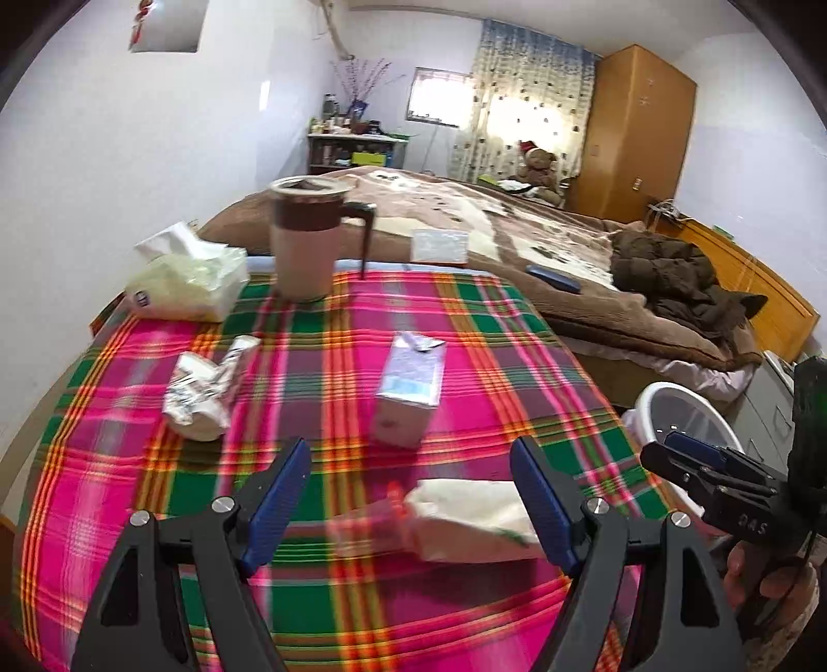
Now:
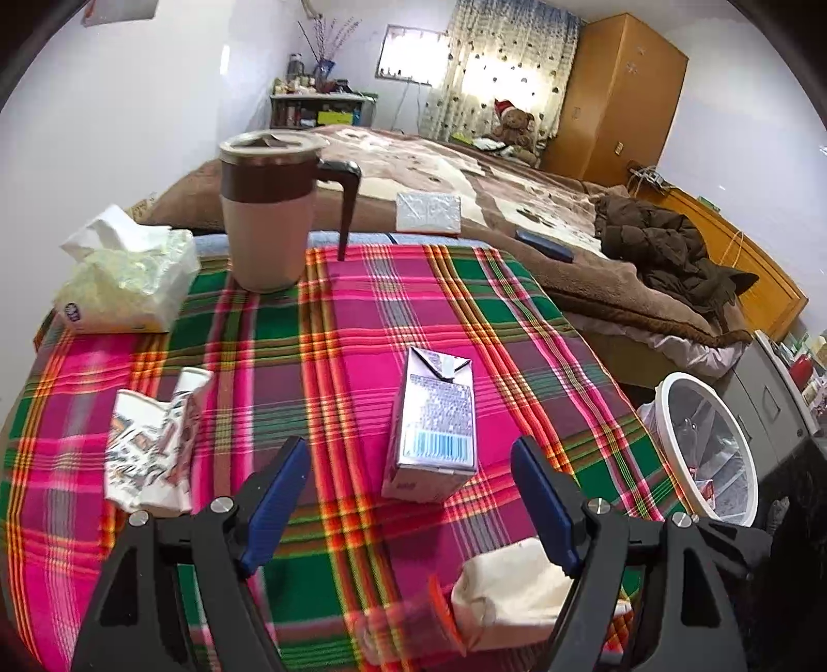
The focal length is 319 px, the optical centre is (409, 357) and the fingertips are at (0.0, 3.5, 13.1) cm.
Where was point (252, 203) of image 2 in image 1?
[294, 231]
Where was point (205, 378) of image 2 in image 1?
[255, 342]
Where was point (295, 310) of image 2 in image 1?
[322, 315]
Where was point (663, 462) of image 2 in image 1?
[636, 452]
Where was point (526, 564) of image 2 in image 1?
[479, 496]
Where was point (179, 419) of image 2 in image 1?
[232, 363]
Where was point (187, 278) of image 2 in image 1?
[239, 285]
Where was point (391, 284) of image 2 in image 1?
[400, 300]
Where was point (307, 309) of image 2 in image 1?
[332, 314]
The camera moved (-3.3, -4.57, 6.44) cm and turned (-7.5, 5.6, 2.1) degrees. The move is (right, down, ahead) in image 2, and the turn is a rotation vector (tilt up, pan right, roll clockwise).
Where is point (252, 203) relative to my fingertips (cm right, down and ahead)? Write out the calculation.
Same point in image 1: (294, 231)
Lens distortion: too large to triangulate
Estimated depth ≈ 19.7 cm
Right of the camera ≈ -11.7 cm
Down from the camera ≈ -11.4 cm
From the fingertips = (right, down, depth) − fingertips = (-11.7, -11.4, 19.7) − (0.0, 3.5, 13.1) = (-11.7, -14.9, 6.6) cm
Between the fingers? no
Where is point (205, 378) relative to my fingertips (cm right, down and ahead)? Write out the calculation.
Same point in image 1: (255, 342)
Lens distortion: large, but it mostly cancels out here
Without the rotation = (255, 342) rotated by (7.5, -5.6, -2.1) degrees = (211, 304)
Shift in y = 304 − 378 = -74 px
Pixels from centre = 304 − 357 = -53 px
Depth = (focal length × move down − pixels from centre × move ahead) / shift = (319 × (-4.57) − (-53) × 6.44) / (-74) = (-1457.83 − (-341.32)) / (-74) = -1116.51 / (-74) = 15.1 cm
Right of the camera ≈ -11.3 cm
Down from the camera ≈ 1.2 cm
From the fingertips = (right, down, depth) − fingertips = (-11.3, 1.2, 15.1) − (0.0, 3.5, 13.1) = (-11.3, -2.3, 2.0) cm
Between the fingers? no
